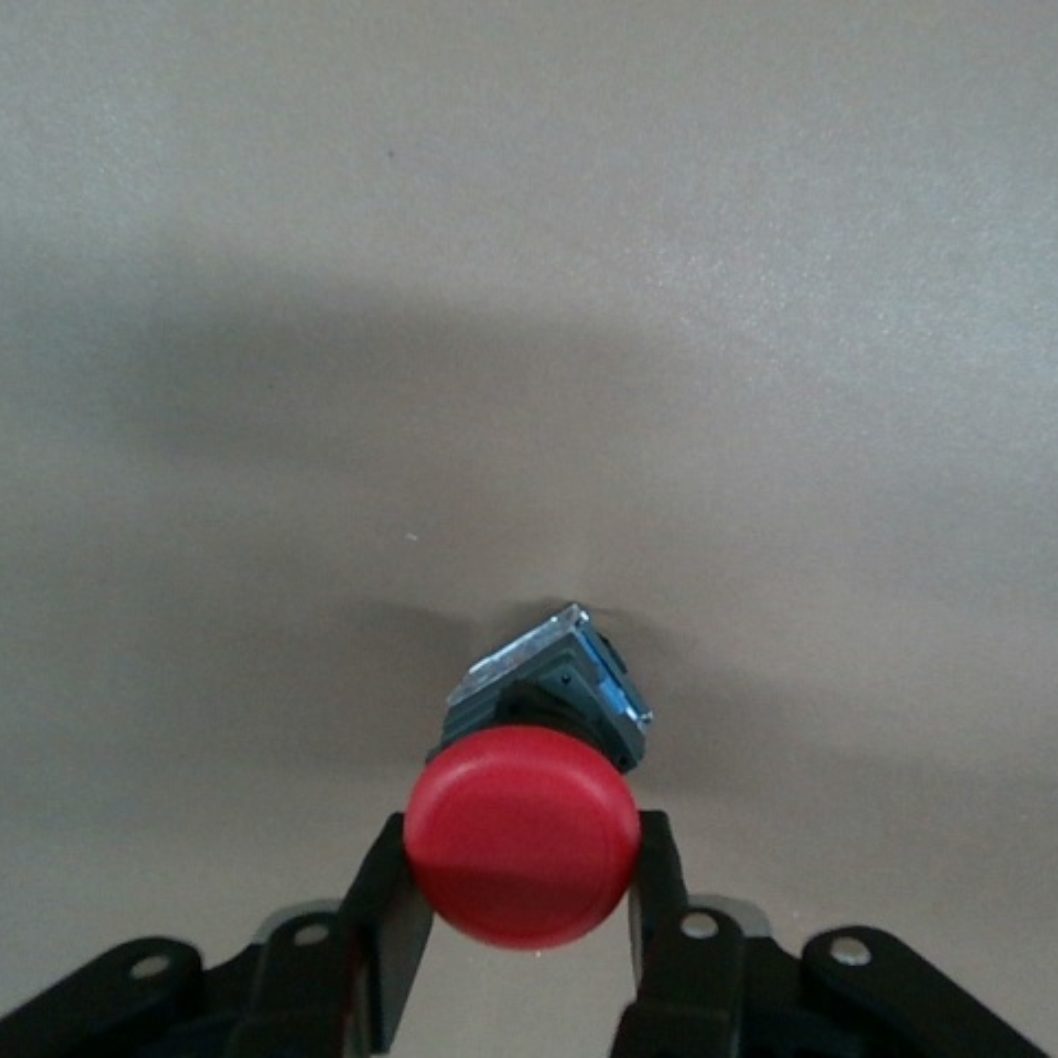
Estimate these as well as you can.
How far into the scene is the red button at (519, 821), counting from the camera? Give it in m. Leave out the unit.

0.134

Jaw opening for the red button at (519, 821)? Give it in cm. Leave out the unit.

3.8

